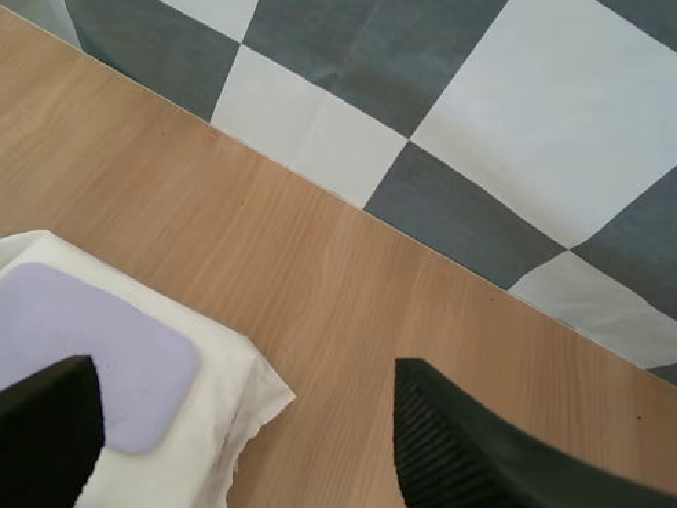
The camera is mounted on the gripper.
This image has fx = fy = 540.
The point at <606, 293> vs the lid at <72, 344>, which is nearer the lens?
Answer: the lid at <72, 344>
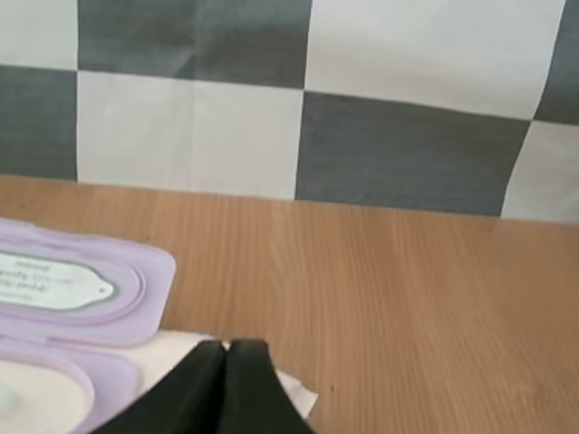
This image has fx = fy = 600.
The point at <53, 131> vs the open lid at <19, 276>, which is nearer the lens?
Answer: the open lid at <19, 276>
